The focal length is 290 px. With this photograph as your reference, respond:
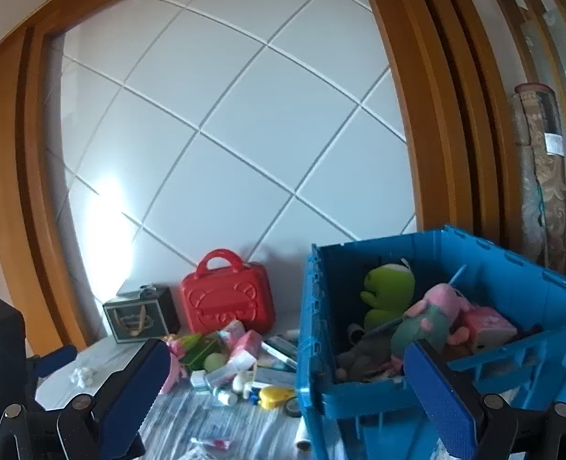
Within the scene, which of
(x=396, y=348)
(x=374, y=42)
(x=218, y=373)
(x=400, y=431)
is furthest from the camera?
(x=374, y=42)

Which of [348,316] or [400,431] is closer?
[400,431]

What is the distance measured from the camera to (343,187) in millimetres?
995

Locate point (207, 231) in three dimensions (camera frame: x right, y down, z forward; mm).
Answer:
(-274, 4, 1016)

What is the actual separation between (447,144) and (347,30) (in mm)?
576

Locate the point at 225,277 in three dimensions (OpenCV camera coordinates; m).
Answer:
(-0.178, 0.146, 0.864)

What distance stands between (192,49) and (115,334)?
1160 millimetres

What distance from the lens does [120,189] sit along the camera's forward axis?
0.980 m

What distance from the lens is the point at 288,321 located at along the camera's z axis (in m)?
0.981

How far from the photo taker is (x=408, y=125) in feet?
2.860

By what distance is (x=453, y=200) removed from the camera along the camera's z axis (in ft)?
2.841

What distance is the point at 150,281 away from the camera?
1040 millimetres

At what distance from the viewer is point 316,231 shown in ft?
3.365

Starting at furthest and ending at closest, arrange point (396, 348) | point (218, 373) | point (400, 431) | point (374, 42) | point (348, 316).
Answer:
point (374, 42) > point (348, 316) > point (218, 373) > point (396, 348) > point (400, 431)

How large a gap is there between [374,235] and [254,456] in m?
0.823

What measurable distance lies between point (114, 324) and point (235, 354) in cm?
59.4

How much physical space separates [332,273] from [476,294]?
14.86 inches

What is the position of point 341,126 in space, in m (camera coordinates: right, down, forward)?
(0.206, -0.371, 0.959)

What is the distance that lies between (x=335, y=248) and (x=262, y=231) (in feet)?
1.152

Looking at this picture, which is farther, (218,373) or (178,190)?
(178,190)

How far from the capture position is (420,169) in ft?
2.885

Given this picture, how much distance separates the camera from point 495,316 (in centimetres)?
38.5
